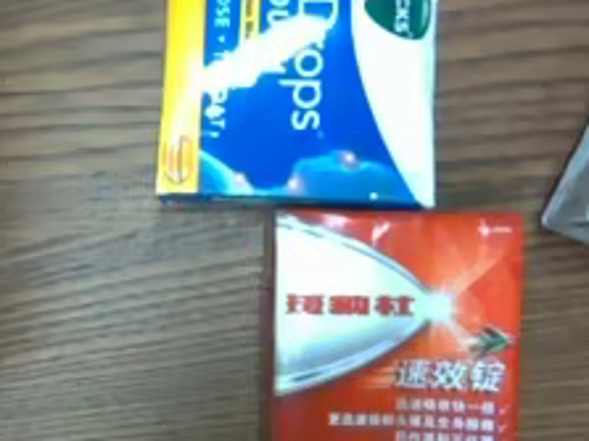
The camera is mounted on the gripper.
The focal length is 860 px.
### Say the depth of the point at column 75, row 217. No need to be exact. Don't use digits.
Twenty-nine centimetres

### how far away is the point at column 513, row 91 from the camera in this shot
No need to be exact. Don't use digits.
Thirty centimetres

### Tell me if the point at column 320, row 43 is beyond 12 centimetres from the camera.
Yep

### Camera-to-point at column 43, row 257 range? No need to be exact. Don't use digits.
Twenty-eight centimetres

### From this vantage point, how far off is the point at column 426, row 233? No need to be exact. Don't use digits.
Twenty-seven centimetres

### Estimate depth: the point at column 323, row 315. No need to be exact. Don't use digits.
Twenty-six centimetres

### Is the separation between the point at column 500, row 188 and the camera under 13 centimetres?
Nope

